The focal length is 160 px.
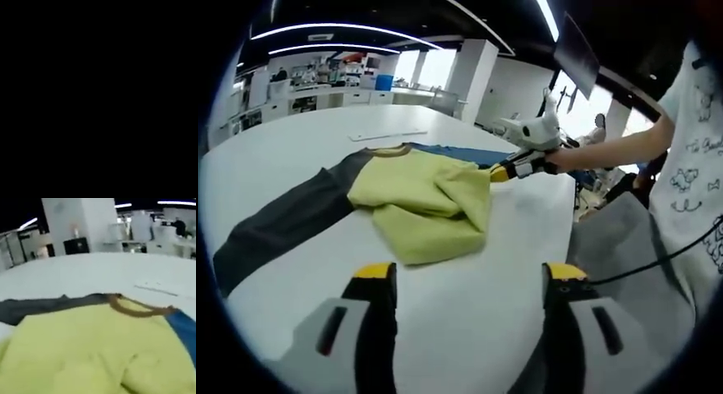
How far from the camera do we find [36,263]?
1.395m

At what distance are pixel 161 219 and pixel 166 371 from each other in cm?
622.7

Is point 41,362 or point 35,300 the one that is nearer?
point 41,362

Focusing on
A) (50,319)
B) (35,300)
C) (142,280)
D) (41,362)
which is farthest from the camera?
(142,280)

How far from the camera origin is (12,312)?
1.291 feet

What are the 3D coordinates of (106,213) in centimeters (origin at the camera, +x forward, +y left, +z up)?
(291.2, -21.9, 163.5)

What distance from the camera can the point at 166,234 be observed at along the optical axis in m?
2.058

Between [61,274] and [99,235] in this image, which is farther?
[99,235]

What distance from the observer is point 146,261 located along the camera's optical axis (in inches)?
30.33

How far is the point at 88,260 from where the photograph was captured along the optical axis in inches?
38.02

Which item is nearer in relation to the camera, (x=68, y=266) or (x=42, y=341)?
(x=42, y=341)

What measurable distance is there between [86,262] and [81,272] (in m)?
0.250

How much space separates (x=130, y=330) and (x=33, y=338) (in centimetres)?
15.2

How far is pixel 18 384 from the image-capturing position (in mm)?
134

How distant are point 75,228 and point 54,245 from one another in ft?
2.401

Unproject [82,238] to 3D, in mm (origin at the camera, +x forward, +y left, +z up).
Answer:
(2614, 231, 979)

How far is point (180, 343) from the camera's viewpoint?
206 mm

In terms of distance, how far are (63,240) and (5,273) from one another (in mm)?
1892

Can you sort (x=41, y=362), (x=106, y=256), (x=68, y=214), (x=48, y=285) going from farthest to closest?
(x=68, y=214)
(x=106, y=256)
(x=48, y=285)
(x=41, y=362)

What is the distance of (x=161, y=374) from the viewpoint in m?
0.161

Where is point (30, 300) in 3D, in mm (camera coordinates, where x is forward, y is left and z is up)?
(453, 197, -6)

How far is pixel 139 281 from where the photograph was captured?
1.568 feet

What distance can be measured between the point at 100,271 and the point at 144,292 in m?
0.286
